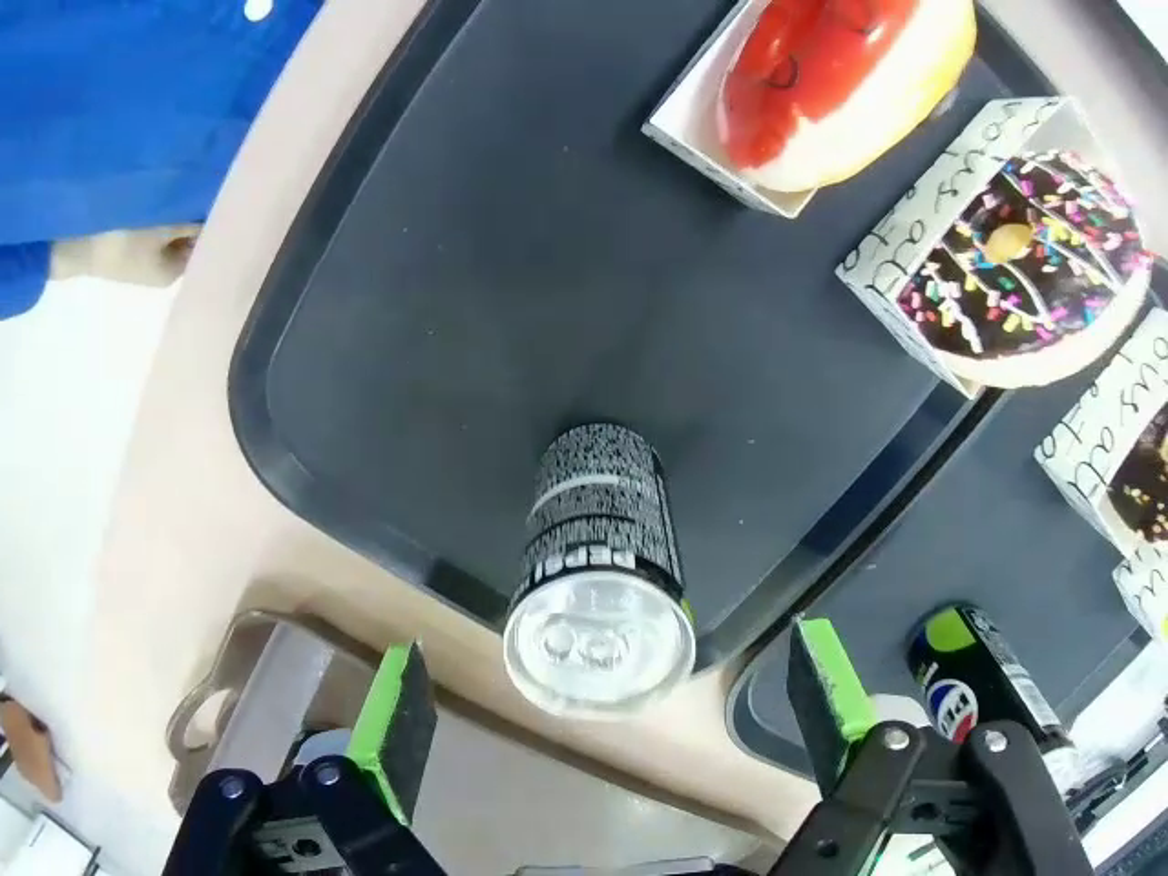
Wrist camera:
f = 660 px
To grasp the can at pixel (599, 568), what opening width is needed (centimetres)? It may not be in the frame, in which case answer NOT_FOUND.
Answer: 4.2cm.
